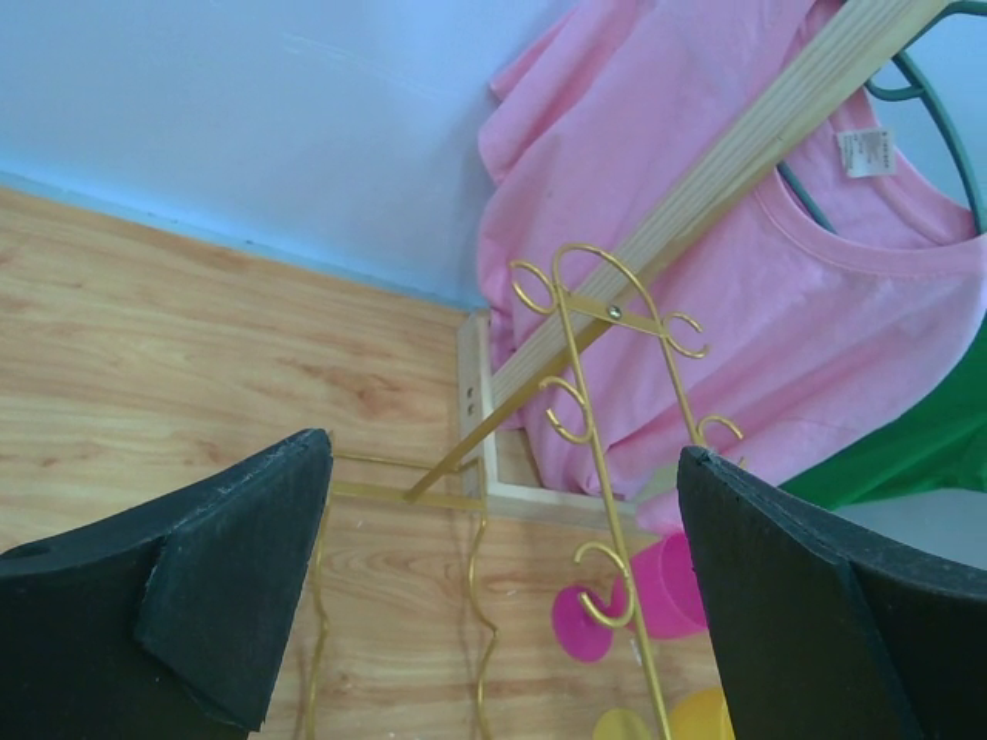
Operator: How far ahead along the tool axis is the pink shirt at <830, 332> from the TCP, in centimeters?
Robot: 22.4 centimeters
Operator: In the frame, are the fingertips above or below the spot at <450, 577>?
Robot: above
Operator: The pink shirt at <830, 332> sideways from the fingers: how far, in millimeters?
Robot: right: 231 millimeters
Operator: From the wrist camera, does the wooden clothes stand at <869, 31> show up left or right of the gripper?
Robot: right
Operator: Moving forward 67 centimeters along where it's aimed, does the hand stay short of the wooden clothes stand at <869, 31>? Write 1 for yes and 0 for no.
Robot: 0
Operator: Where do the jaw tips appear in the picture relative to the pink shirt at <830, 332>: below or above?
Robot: below
